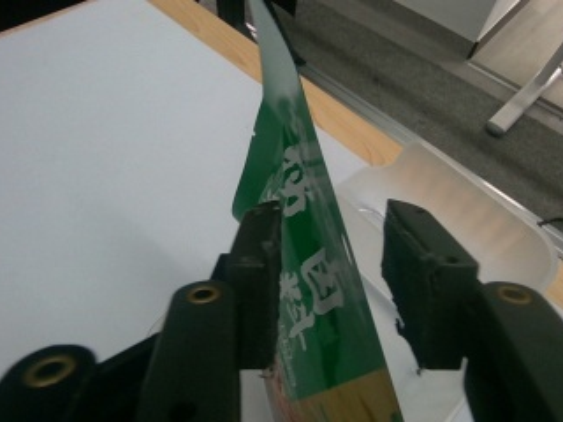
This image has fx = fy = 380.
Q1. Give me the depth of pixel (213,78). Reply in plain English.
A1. Pixel (213,78) has a depth from the camera of 0.427m.

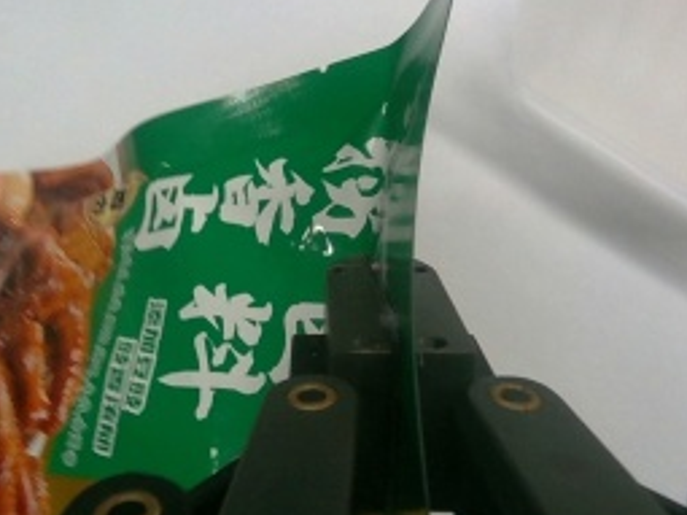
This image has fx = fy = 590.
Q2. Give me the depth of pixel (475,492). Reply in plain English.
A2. Pixel (475,492) has a depth from the camera of 0.069m.

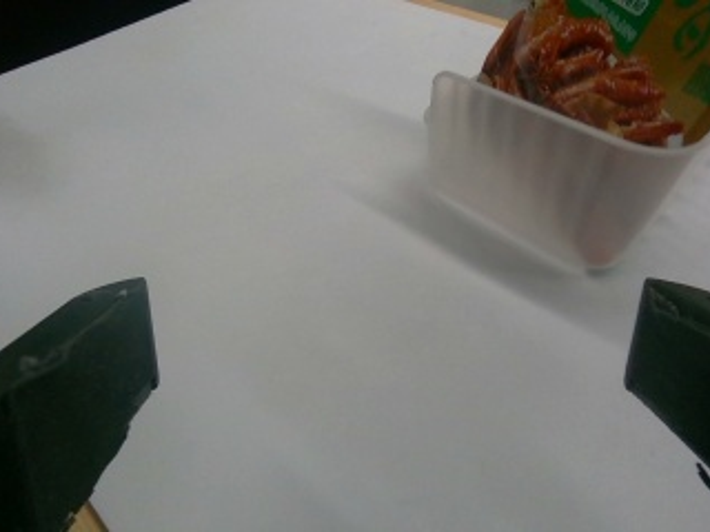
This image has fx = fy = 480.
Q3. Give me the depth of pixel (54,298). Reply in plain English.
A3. Pixel (54,298) has a depth from the camera of 0.284m.

